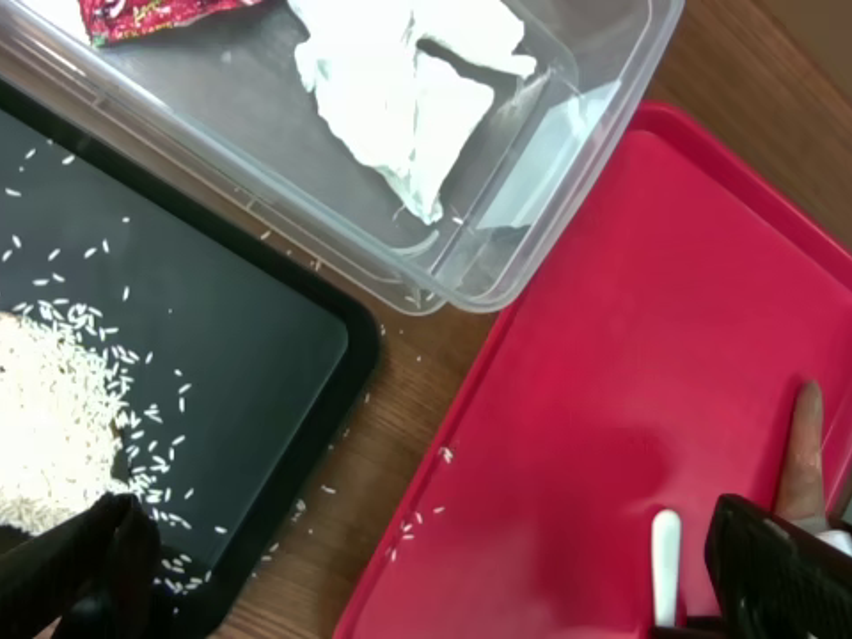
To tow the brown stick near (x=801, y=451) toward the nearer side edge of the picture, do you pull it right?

Yes

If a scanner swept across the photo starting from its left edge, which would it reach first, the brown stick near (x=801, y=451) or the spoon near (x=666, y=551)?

The spoon

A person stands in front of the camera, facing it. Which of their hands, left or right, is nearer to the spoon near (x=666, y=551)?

Left

